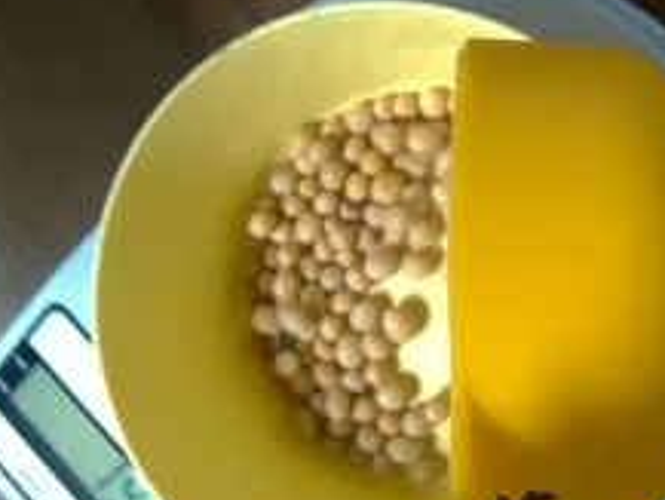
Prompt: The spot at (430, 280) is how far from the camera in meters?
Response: 0.223 m.

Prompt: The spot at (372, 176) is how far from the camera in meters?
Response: 0.220 m.

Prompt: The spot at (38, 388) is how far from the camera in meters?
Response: 0.288 m.

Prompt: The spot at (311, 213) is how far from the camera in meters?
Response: 0.227 m.

